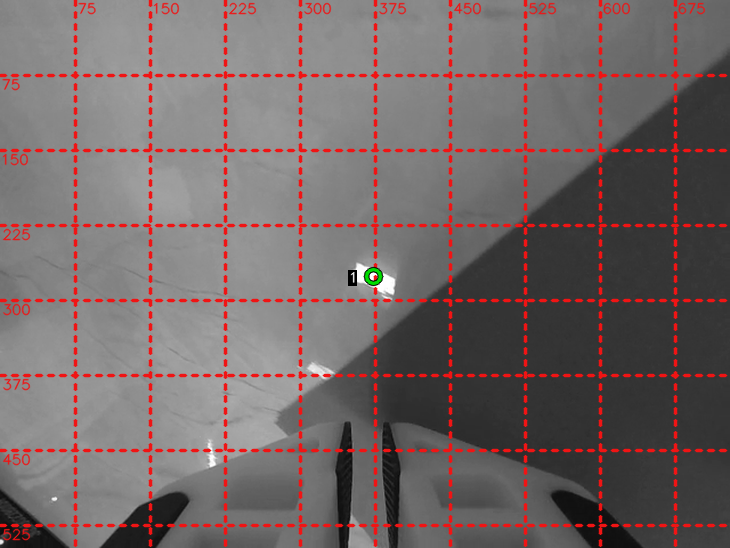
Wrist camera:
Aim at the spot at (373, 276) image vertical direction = up
